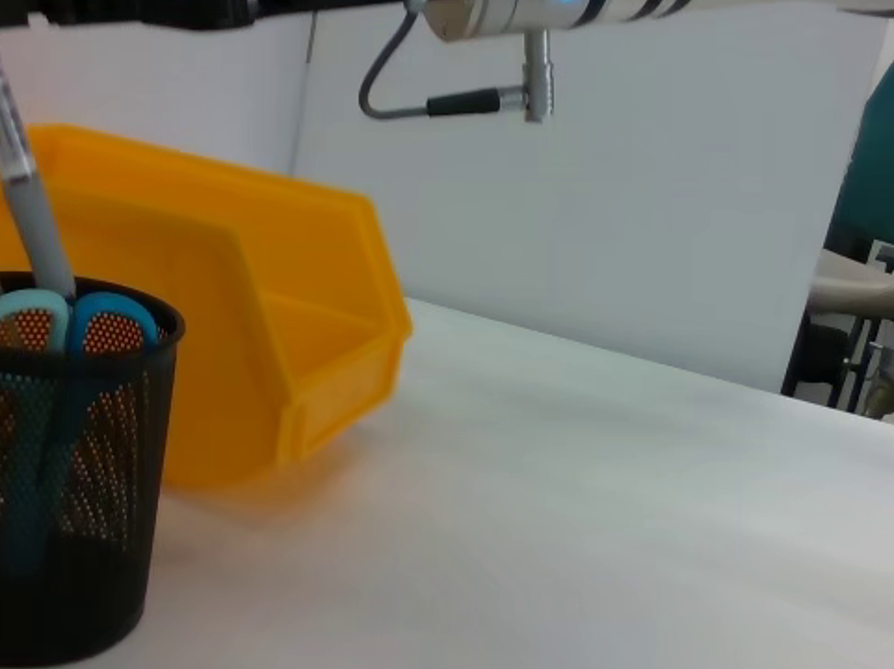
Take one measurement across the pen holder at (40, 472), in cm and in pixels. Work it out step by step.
True size: about 10.5 cm
Edge pixels: (35, 665), (45, 327)
Size in pixels = sqrt((45 - 35)^2 + (665 - 327)^2) = 338 px
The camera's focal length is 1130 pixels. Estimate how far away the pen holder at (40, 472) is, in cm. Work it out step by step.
Depth = focal length * true size / size in pixels = 1130 * 10.5 / 338 = 35.1 cm
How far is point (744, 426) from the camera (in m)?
0.715
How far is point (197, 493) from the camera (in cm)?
48.8
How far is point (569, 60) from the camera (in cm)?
82.0
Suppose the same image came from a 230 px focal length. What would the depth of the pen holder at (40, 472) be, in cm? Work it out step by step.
Depth = focal length * true size / size in pixels = 230 * 10.5 / 338 = 7.1 cm
